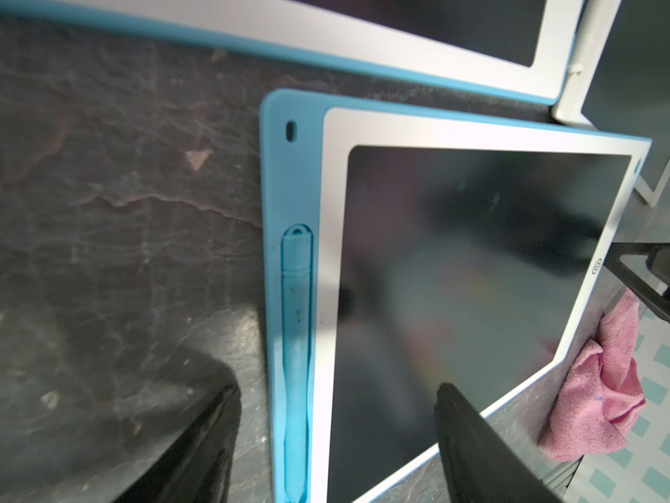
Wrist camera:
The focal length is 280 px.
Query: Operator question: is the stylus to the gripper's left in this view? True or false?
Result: True.
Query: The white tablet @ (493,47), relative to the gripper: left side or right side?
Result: right
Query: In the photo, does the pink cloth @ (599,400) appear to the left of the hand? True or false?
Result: False.
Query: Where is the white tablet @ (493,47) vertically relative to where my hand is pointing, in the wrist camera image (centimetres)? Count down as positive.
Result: -10.2
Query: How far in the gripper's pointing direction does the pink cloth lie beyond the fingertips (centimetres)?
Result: 12.8
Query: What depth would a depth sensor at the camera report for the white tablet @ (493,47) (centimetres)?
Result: 10.0
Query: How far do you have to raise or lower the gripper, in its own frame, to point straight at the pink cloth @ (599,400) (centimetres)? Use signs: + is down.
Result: 17.6
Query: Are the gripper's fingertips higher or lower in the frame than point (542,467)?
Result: Higher.
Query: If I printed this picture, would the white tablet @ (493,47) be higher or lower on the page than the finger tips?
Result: Higher.
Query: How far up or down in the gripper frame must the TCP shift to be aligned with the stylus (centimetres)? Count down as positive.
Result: -5.2
